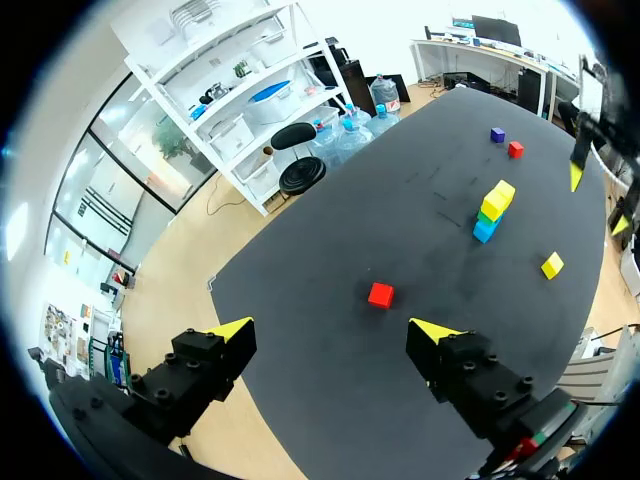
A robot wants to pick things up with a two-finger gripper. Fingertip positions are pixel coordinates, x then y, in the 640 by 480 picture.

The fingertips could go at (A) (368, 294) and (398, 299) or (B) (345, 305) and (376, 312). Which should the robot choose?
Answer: A

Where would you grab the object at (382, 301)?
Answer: [[367, 294], [398, 302]]

